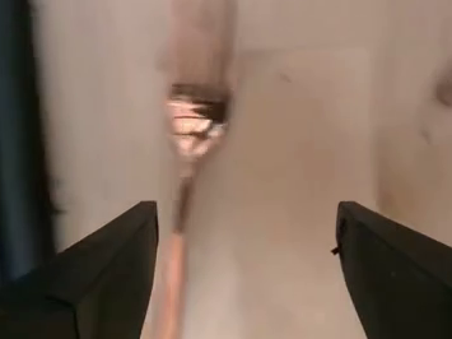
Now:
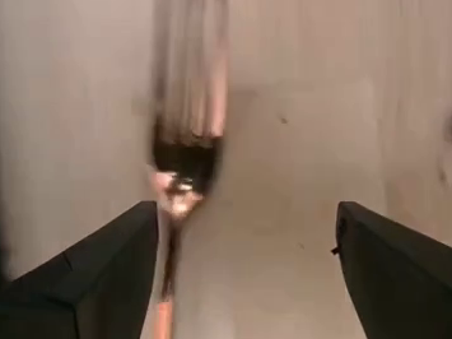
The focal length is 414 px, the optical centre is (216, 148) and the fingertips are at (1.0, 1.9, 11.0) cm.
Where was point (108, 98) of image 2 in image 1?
[137, 57]
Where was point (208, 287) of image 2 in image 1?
[217, 230]
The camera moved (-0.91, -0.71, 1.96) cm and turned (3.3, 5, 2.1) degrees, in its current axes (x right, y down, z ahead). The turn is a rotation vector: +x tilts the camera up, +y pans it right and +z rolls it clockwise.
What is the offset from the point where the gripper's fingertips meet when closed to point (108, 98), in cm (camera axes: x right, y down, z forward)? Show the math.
Same point in image 1: (137, 57)
Lens distortion: small, but the shift is too small to rely on once the turn is undone
Estimated depth ≈ 12.0 cm
Right of the camera = (x - centre x) × depth / focal length = (108 - 216) × 12.0 / 414 = -3.1 cm
Down from the camera = (y - centre y) × depth / focal length = (98 - 148) × 12.0 / 414 = -1.4 cm
From the fingertips = (right, down, depth) - fingertips = (-3.1, -1.4, 12.0) - (1.0, 1.9, 11.0) = (-4.1, -3.3, 1.0) cm
Between the fingers? no
